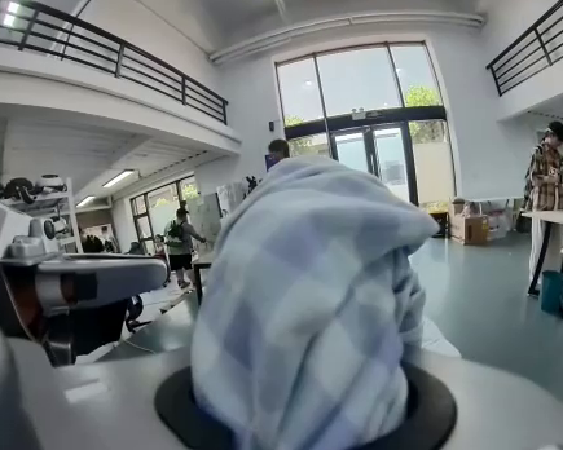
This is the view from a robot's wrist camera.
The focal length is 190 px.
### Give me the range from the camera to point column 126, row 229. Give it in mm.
5817

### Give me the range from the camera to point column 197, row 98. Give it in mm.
3291

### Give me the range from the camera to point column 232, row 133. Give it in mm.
3798

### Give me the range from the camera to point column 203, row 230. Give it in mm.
4261

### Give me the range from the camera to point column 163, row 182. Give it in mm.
5260

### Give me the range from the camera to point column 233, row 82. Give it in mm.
3933

